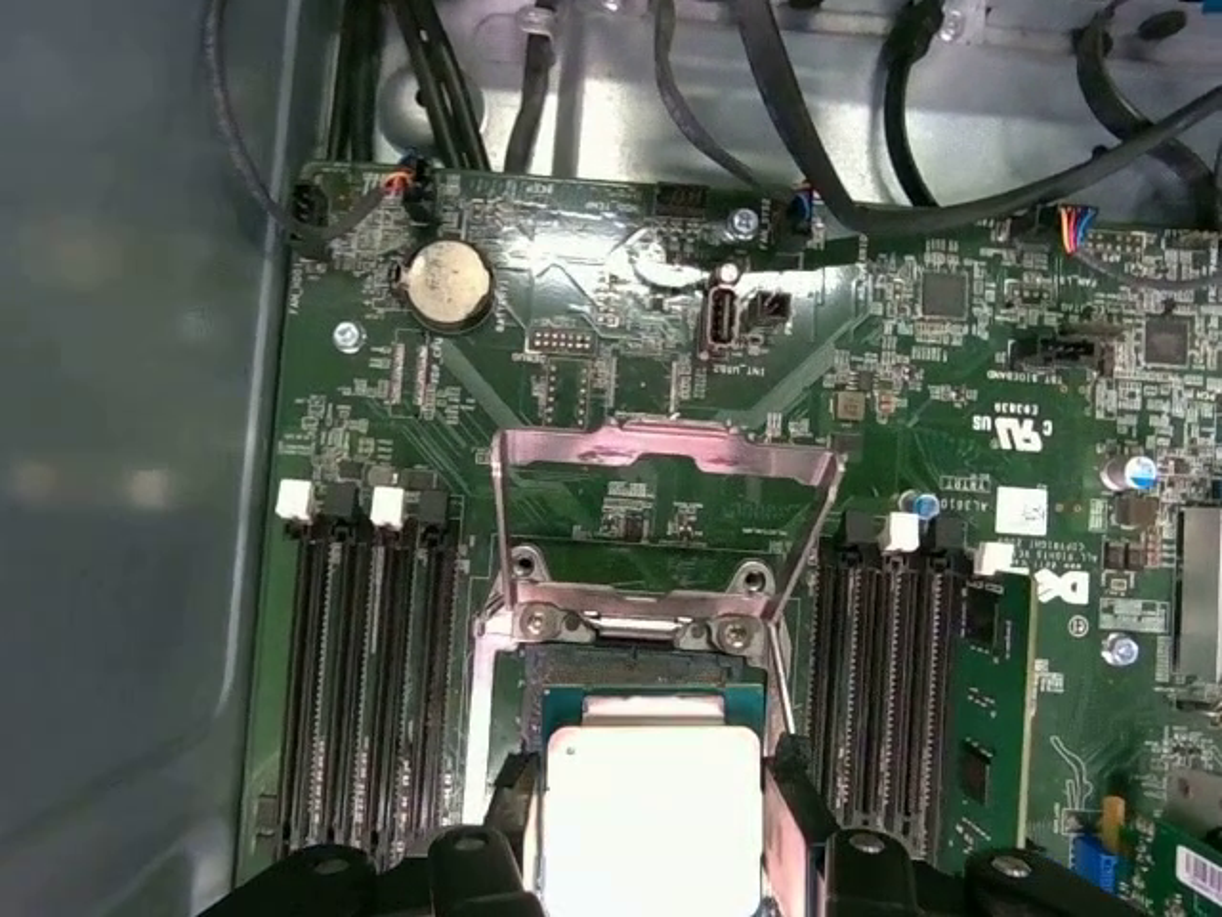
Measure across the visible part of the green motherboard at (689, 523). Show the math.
True size ~ 22.5 cm
Endpoints: (270, 523), (1179, 523)
Size in pixels = 1179 - 270 = 909 px
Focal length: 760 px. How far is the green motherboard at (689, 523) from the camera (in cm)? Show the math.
Distance from the camera = focal length * true size / size in pixels = 760 * 22.5 / 909 = 18.8 cm
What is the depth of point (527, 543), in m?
0.184
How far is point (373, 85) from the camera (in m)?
0.204
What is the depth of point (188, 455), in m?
0.149
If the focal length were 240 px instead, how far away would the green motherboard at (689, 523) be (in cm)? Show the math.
Distance from the camera = focal length * true size / size in pixels = 240 * 22.5 / 909 = 5.9 cm
